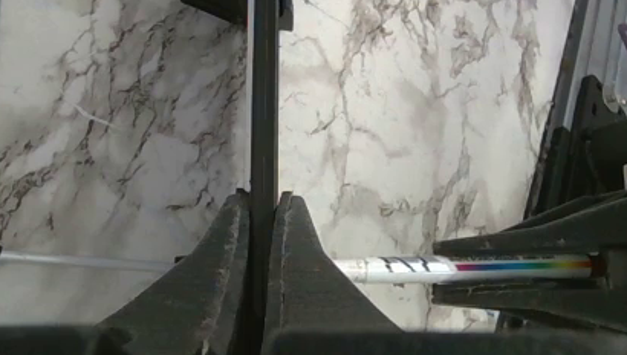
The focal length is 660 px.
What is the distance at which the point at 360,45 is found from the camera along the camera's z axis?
0.461 metres

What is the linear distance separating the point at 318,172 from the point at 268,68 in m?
0.266

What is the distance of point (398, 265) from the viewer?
9.95 inches

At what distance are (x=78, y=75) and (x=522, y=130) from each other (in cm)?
38.4

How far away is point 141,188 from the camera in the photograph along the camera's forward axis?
0.329 metres

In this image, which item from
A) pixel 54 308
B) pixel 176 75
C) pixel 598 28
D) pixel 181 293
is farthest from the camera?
pixel 598 28

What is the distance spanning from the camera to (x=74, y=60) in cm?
32.2

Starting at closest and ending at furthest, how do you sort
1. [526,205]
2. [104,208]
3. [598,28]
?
1. [104,208]
2. [526,205]
3. [598,28]

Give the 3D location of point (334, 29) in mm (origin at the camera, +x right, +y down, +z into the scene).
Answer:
(14, -101, 448)

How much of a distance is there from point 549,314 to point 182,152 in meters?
0.196

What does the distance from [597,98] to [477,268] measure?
0.465 m

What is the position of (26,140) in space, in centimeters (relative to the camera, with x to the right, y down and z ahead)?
(-13.1, -1.7, 29.8)

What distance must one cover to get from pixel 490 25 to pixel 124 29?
355mm

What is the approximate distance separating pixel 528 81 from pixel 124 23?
0.388m

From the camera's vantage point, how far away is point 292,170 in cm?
39.3

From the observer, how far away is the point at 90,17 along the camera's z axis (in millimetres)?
333

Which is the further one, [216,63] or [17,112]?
[216,63]

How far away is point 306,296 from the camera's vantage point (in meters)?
0.089

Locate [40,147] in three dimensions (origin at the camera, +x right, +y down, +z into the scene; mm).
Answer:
(-126, -14, 302)

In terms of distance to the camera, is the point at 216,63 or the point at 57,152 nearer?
the point at 57,152

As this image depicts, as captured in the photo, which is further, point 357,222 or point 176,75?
point 357,222

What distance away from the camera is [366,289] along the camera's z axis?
0.407 m

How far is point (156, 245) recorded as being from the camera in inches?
12.88
